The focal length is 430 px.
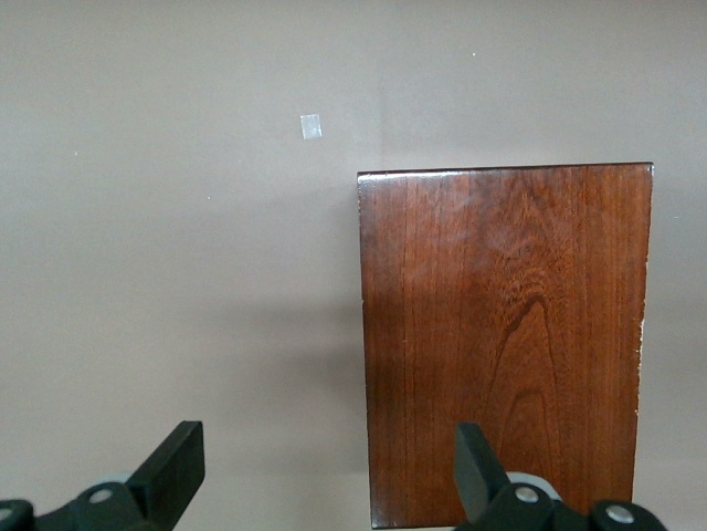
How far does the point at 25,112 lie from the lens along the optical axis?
55.5 cm

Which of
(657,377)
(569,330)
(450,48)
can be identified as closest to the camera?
(569,330)

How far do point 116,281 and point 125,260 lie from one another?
0.108 feet

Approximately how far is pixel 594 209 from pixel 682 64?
0.35m

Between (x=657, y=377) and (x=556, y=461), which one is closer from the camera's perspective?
(x=556, y=461)

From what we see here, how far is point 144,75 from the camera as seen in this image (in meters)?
0.55

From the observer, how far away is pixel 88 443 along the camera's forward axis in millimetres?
625

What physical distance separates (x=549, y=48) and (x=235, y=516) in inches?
31.21

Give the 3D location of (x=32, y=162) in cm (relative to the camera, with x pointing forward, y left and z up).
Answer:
(56.5, 43.2, 14.4)

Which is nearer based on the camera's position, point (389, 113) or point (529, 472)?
point (529, 472)

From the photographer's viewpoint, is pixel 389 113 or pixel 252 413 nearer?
pixel 389 113

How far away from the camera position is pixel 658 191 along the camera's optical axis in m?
0.57

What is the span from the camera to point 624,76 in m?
0.55

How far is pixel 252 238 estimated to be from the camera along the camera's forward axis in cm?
58.2

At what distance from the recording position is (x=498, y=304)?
0.38 meters

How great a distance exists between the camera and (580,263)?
377 mm

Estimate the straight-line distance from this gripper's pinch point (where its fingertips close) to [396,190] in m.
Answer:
0.25

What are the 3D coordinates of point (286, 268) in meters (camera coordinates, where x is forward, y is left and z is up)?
(0.588, 0.096, 0.003)

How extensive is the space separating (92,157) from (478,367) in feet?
1.80

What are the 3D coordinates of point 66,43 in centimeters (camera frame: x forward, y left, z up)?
(54.3, 37.1, 28.9)

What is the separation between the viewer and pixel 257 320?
599mm

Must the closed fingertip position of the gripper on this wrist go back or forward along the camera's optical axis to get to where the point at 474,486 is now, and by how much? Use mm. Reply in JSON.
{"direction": "back", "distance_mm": 42}

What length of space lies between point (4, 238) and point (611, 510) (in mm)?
730

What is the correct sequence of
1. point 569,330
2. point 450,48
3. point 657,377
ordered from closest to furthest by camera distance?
point 569,330
point 450,48
point 657,377

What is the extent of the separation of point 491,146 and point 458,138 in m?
0.04

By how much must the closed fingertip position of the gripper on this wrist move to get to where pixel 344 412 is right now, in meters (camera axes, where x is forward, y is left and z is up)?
(0.455, 0.008, -0.143)

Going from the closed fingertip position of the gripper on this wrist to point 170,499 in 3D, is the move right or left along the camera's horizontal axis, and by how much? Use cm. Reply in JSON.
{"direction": "left", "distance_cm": 4.5}
